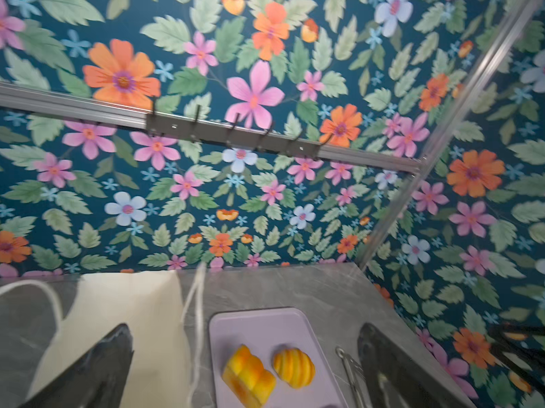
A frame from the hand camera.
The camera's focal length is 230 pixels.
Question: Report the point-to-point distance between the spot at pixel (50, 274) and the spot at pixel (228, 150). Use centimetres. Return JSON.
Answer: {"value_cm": 51.8}

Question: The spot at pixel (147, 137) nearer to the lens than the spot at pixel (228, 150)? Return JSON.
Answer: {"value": true}

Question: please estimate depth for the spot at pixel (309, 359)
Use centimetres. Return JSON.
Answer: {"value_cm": 51.3}

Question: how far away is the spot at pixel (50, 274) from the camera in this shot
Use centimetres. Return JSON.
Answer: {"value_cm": 50.0}

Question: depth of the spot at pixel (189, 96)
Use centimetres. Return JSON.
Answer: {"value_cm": 45.3}

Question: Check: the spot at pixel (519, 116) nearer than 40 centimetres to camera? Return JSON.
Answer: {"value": false}

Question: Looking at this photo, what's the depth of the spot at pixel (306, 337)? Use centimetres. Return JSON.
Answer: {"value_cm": 59.9}

